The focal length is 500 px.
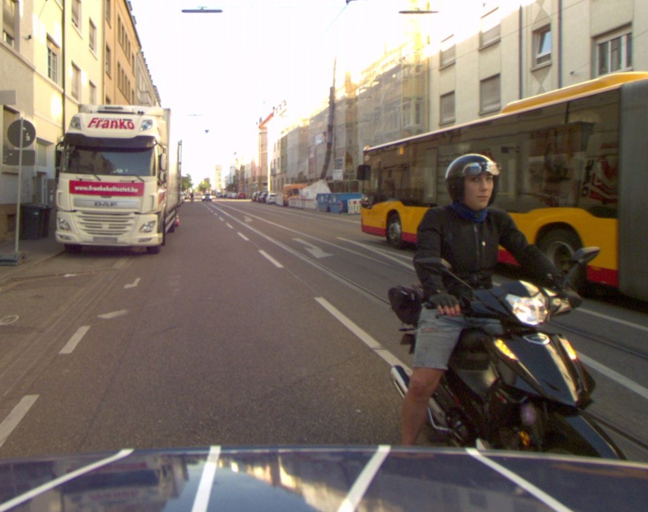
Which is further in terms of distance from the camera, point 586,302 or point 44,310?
point 44,310

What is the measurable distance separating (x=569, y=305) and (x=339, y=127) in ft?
141

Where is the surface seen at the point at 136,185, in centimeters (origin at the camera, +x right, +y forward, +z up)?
(-434, 1068, 157)

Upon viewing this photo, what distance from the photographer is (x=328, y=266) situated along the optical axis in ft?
36.6

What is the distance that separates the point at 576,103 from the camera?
7.84m

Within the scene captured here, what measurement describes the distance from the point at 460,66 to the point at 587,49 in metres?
9.10

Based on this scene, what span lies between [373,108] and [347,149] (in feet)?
22.4

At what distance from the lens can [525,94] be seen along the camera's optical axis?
79.0ft

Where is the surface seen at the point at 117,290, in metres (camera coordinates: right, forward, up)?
(-3.55, 8.04, -0.61)

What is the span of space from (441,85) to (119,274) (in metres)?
26.2

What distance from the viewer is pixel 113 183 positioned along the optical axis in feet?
34.5

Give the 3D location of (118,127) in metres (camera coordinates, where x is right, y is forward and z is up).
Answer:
(-4.81, 10.64, 2.94)

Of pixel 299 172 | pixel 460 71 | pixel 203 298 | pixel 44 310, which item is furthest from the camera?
pixel 299 172

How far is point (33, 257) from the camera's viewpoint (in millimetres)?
10907

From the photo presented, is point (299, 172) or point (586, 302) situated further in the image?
point (299, 172)

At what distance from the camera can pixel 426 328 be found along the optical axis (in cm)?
253

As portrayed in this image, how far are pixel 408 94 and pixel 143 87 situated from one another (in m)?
28.4

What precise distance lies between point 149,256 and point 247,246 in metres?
3.73

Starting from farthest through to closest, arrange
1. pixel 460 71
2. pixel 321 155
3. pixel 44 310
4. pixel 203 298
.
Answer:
1. pixel 321 155
2. pixel 460 71
3. pixel 203 298
4. pixel 44 310

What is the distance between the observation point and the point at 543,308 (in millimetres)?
2683

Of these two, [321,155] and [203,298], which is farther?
[321,155]

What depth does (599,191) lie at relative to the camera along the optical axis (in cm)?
726

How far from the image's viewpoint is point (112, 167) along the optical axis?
1064 cm
